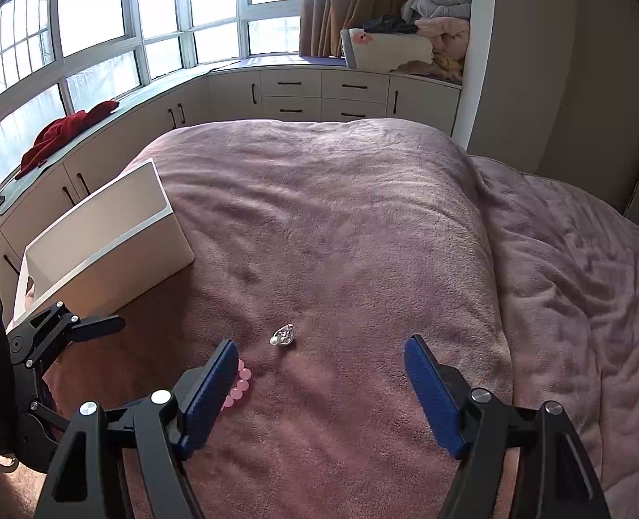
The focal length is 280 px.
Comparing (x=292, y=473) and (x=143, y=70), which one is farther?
(x=143, y=70)

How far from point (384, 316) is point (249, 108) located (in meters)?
1.615

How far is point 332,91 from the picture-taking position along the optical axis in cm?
128.7

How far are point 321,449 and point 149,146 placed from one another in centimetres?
80.4

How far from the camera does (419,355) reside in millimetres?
103

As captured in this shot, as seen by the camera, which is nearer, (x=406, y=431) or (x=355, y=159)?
(x=406, y=431)

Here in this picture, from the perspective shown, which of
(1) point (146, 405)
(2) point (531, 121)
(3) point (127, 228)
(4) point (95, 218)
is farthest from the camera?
(2) point (531, 121)

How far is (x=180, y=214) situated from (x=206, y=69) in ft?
5.401

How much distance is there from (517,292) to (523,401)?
0.504 ft

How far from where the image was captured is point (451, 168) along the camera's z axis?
0.422 metres

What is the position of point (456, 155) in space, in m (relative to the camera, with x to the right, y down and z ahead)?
(0.267, -0.206, 0.464)

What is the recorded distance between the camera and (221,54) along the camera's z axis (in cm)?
173.8

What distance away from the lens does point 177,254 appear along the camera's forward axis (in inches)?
12.79

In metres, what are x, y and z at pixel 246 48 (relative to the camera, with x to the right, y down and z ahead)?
(-0.578, -1.680, 1.649)

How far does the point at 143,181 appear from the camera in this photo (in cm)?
36.7

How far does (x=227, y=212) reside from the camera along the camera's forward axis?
408 millimetres

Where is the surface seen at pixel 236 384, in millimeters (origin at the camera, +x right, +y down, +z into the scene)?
(-84, 125, 248)

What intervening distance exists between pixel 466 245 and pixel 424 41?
1.272 meters

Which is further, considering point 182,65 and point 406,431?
point 182,65

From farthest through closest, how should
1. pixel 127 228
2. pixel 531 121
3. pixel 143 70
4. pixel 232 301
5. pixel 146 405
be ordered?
pixel 143 70, pixel 531 121, pixel 127 228, pixel 232 301, pixel 146 405

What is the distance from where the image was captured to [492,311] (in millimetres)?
254

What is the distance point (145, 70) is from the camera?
1353 millimetres

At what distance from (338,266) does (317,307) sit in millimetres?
54
